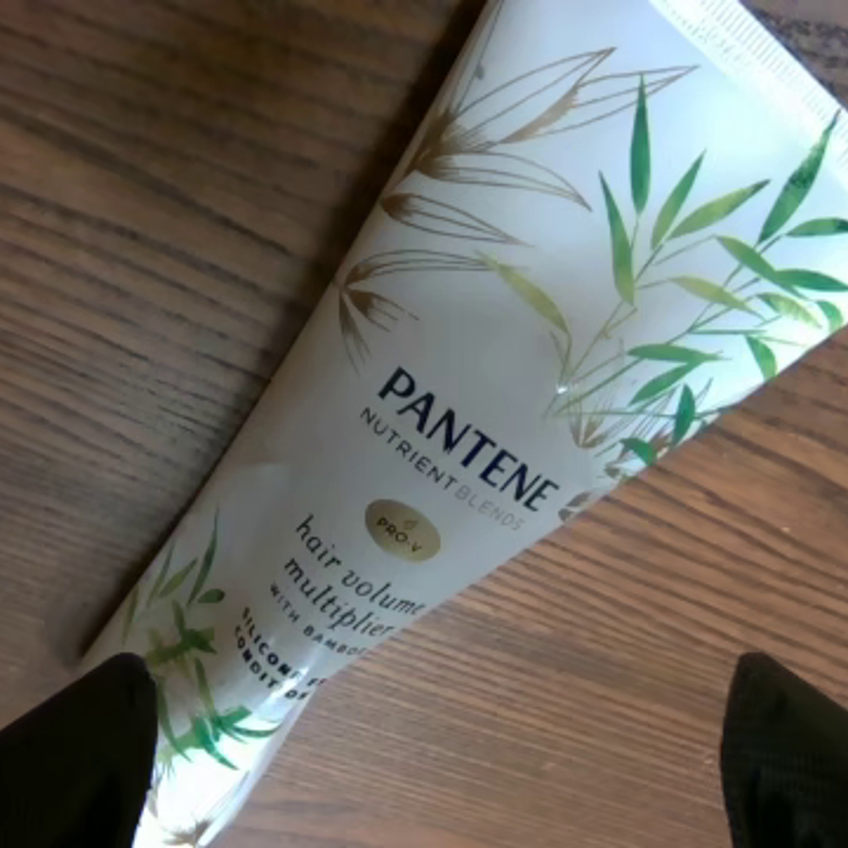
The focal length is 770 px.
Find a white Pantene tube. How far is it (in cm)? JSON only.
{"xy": [644, 222], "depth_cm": 10.8}
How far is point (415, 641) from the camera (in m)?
0.190
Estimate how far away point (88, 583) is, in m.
0.182
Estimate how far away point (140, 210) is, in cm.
13.2
